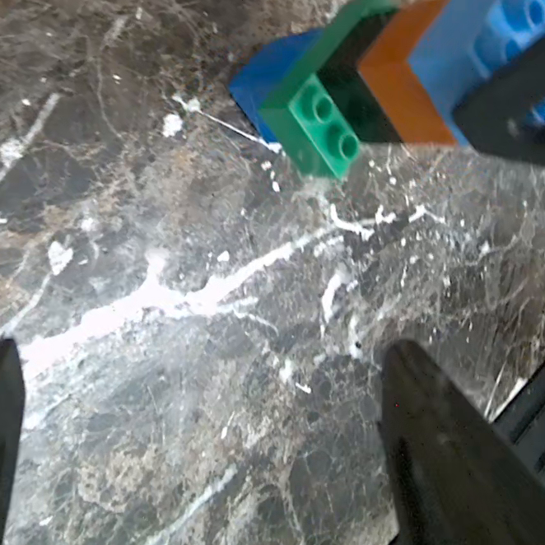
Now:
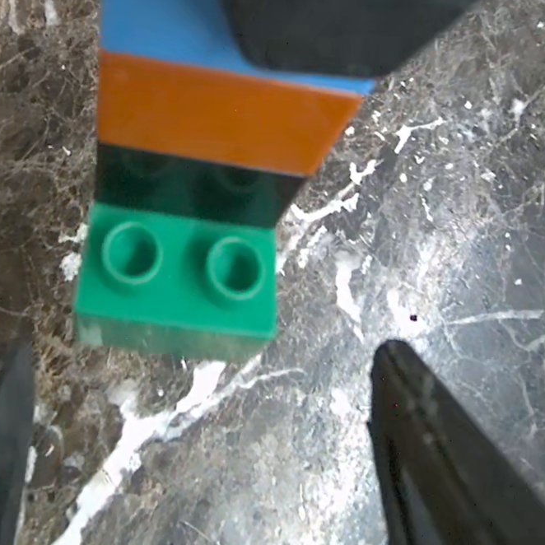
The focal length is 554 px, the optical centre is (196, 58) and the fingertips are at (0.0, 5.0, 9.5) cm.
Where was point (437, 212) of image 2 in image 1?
[408, 283]
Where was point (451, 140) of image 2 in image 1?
[441, 239]
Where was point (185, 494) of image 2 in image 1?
[159, 365]
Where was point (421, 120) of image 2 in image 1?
[433, 210]
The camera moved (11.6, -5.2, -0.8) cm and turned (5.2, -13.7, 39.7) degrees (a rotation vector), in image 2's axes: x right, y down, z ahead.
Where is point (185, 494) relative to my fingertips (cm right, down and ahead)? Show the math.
In image 1: (159, 365)
Lens distortion: small
With the camera's turn undone = (159, 365) rotated by (-5.2, 13.7, -39.7) degrees = (533, 351)
Disparity in x = 533 − 185 = 348 px
Pixels from centre = 533 − 196 = 337 px
Depth = (focal length × move right − pixels from centre × move ahead) ÷ disparity = (554 × 11.6 − 337 × (-0.8)) ÷ 348 = (6426.4 − (-269.6)) ÷ 348 = 6696 ÷ 348 = 19.2 cm
Right of the camera ≈ -0.4 cm
Down from the camera ≈ 14.1 cm
Offset = (right, down, depth) − fingertips = (-0.4, 14.1, 19.2) − (0.0, 5.0, 9.5) = (-0.4, 9.1, 9.7) cm
Between the fingers? no
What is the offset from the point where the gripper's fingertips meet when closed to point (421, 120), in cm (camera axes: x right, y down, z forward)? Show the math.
In image 1: (433, 210)
Lens distortion: small
With the camera's turn undone = (433, 210) rotated by (-5.2, 13.7, -39.7) degrees = (679, 18)
Disparity in x = 679 − 421 = 258 px
Pixels from centre = 679 − 196 = 483 px
Depth = (focal length × move right − pixels from centre × move ahead) ÷ disparity = (554 × 11.6 − 483 × (-0.8)) ÷ 258 = (6426.4 − (-386.4)) ÷ 258 = 6812.8 ÷ 258 = 26.4 cm
Right of the camera ≈ 10.7 cm
Down from the camera ≈ 2.8 cm
Offset = (right, down, depth) − fingertips = (10.7, 2.8, 26.4) − (0.0, 5.0, 9.5) = (10.7, -2.2, 16.9) cm
Between the fingers? no
